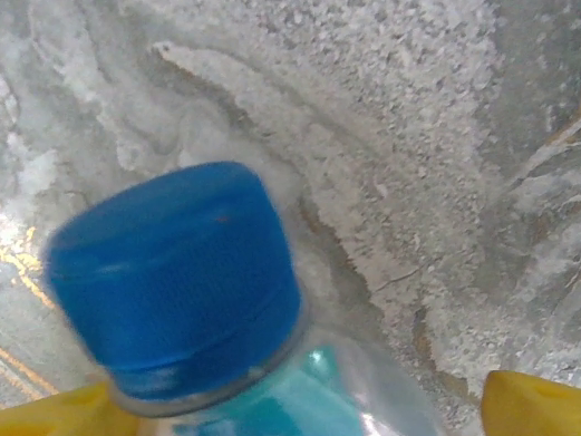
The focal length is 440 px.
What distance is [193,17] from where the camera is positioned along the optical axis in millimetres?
79

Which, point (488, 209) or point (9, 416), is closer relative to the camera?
point (9, 416)

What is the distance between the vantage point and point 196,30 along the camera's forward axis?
0.260 ft

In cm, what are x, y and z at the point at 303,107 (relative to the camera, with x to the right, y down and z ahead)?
(0.3, -2.2, 8.6)

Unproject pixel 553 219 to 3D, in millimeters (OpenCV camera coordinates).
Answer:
(63, 0, 100)

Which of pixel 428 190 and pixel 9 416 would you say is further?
pixel 428 190

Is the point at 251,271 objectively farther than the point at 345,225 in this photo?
No

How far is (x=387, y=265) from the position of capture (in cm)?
9.9

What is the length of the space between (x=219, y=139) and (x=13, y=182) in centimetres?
3.9

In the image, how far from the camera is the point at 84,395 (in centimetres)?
8.1

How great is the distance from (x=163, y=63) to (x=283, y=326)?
5.2 centimetres

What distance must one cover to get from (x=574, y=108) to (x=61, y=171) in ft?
0.349

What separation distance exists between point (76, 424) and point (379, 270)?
66 mm

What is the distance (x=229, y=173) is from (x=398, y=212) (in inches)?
1.52

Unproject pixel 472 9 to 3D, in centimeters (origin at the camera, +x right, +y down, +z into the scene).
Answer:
(3.5, -4.0, 8.3)

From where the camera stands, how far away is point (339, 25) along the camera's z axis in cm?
8.1

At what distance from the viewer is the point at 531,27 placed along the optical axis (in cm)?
8.5

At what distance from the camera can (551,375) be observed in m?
0.116

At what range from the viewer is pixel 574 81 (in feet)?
0.295

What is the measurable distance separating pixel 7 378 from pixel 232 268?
67 mm

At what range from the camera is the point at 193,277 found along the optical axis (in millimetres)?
65
